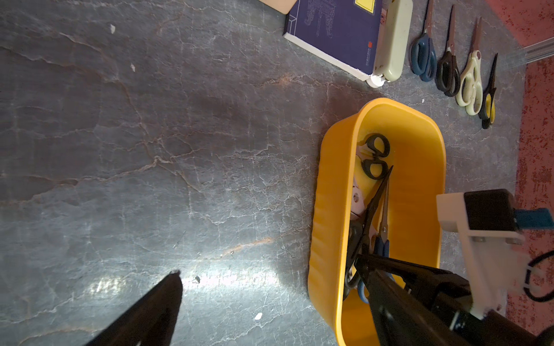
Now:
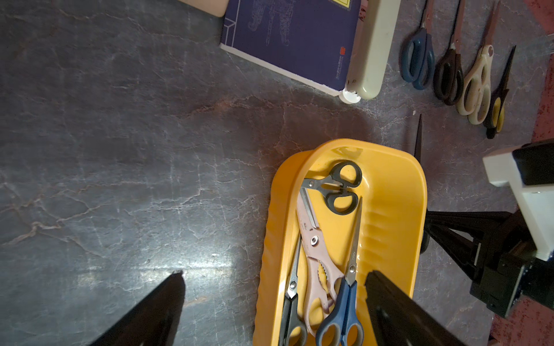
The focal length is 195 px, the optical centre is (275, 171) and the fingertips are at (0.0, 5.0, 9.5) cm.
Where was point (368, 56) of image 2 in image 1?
[392, 47]
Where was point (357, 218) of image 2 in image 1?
[386, 184]
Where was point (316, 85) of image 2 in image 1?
[351, 70]
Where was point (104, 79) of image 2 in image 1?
[208, 53]
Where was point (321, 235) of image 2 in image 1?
[360, 193]
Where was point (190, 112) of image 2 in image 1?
[263, 83]
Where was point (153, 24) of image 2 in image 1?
[241, 17]
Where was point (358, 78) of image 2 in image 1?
[385, 63]
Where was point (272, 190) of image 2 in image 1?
[321, 150]
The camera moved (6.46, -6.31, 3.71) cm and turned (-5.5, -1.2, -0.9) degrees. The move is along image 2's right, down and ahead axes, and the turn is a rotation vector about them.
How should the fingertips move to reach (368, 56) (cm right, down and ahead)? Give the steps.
In image 1: (392, 47)
Lens distortion: small
Corrected for the turn = (392, 47) rotated by (5.5, 1.2, 0.9) degrees = (408, 19)
Disparity in x = 408 - 368 = 40 px
Pixels from centre = 408 - 275 = 133 px
Depth = (focal length * move right - pixels from centre * move ahead) / disparity = (195 * 6.46 - 133 * 3.71) / 40 = (1259.7 - 493.43) / 40 = 766.27 / 40 = 19.2 cm
Right of the camera: about 9.2 cm
Down from the camera: about -10.6 cm
From the fingertips = (right, down, depth) - fingertips = (9.2, -10.6, 19.2) - (0.0, 5.0, 9.5) = (9.2, -15.6, 9.7) cm
If I closed now, would that point be between the fingertips? no
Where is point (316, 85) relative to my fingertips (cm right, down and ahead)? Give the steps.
In image 1: (351, 70)
Lens distortion: small
Corrected for the turn = (351, 70) rotated by (5.5, 1.2, 0.9) degrees = (362, 45)
Disparity in x = 362 - 316 = 46 px
Pixels from centre = 362 - 275 = 87 px
Depth = (focal length * move right - pixels from centre * move ahead) / disparity = (195 * 6.46 - 87 * 3.71) / 46 = (1259.7 - 322.77) / 46 = 936.93 / 46 = 20.4 cm
Right of the camera: about 4.4 cm
Down from the camera: about -8.5 cm
From the fingertips = (right, down, depth) - fingertips = (4.4, -8.5, 20.4) - (0.0, 5.0, 9.5) = (4.4, -13.5, 10.9) cm
If I closed now, would that point be between the fingertips? no
